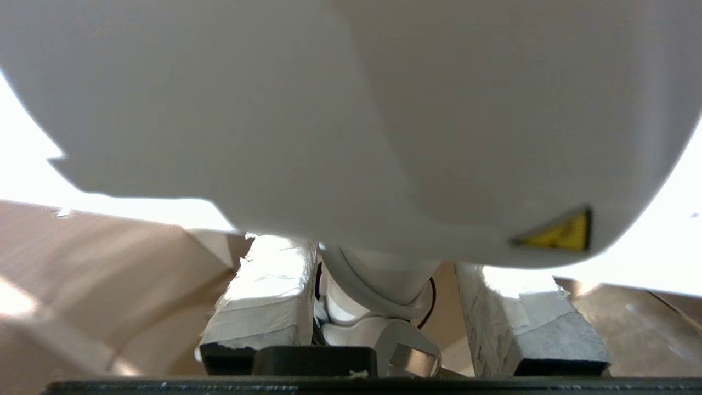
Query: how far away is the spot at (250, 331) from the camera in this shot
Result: Its depth is about 7.3 cm.
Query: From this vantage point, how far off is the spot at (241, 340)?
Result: Its depth is about 7.2 cm.
